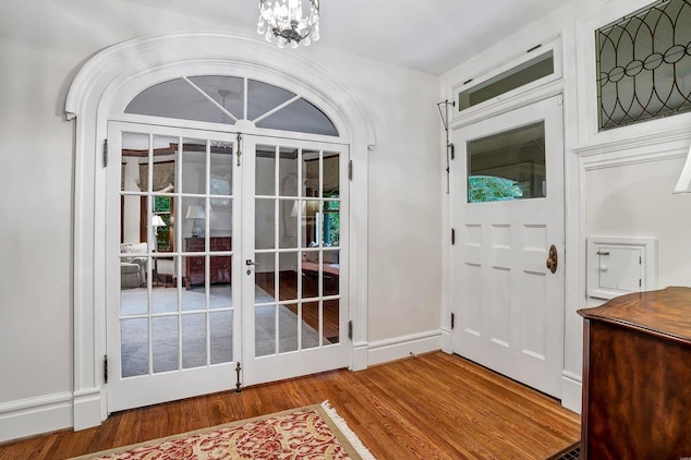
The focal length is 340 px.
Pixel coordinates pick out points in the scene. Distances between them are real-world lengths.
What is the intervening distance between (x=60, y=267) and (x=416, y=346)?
2777 mm

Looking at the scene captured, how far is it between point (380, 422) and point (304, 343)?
0.91m

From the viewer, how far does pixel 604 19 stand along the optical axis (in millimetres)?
2096

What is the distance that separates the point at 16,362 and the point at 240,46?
246 cm

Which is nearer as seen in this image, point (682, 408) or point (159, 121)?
point (682, 408)

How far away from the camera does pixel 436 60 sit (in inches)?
119

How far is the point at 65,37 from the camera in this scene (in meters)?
2.06

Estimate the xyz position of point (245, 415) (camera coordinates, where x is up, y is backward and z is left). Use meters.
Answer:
(-1.20, -2.17, 0.64)

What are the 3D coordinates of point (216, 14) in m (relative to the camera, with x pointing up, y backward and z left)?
(1.50, -2.35, 0.90)

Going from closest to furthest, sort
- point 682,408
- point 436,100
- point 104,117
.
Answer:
point 682,408 → point 104,117 → point 436,100

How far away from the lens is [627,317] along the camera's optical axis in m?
1.15

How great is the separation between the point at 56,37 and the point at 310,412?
2797mm

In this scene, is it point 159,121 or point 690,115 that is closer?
point 690,115

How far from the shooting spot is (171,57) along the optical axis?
232cm

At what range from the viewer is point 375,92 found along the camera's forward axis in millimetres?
3007

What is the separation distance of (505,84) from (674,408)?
246 cm

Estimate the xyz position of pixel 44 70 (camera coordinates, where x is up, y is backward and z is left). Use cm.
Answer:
(95, -201, 180)

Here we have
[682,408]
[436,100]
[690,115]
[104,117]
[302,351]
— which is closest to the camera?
[682,408]

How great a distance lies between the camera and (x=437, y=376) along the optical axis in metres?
2.73

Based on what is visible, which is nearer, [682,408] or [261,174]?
[682,408]

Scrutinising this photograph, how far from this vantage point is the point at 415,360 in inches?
120

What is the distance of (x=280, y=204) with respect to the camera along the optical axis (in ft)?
8.78

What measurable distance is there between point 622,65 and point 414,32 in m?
1.37
